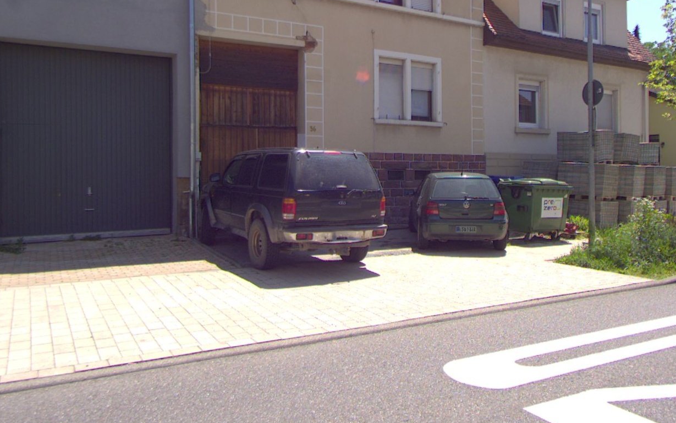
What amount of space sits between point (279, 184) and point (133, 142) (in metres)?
5.10

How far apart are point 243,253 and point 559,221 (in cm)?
700

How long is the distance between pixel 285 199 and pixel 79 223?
5500 millimetres

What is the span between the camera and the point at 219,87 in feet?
39.4

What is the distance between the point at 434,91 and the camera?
14.5 meters

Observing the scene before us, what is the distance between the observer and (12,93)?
10.0 m

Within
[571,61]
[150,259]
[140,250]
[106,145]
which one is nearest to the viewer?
[150,259]

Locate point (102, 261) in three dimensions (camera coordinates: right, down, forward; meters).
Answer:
(-3.55, 0.71, 8.29)

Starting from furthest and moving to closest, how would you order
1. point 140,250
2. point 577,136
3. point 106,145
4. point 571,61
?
point 571,61 > point 577,136 > point 106,145 > point 140,250

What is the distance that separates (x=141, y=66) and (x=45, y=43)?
5.80ft

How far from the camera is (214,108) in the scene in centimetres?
1197

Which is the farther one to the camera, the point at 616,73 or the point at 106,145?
the point at 616,73

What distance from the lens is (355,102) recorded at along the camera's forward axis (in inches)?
522

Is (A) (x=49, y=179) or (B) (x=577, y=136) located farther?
(B) (x=577, y=136)

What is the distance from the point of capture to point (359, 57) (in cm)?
1322

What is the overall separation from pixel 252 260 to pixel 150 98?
5.17 meters

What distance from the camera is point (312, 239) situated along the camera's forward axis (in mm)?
7571

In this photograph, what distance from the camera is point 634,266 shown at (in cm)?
839

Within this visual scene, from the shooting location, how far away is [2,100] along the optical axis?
32.7 feet

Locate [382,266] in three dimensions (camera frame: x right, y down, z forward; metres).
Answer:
(0.67, 0.78, 8.20)

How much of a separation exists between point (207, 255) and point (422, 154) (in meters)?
7.32

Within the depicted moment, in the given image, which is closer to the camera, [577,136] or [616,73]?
[577,136]

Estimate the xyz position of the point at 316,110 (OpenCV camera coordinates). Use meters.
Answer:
(-0.51, -2.29, 12.72)
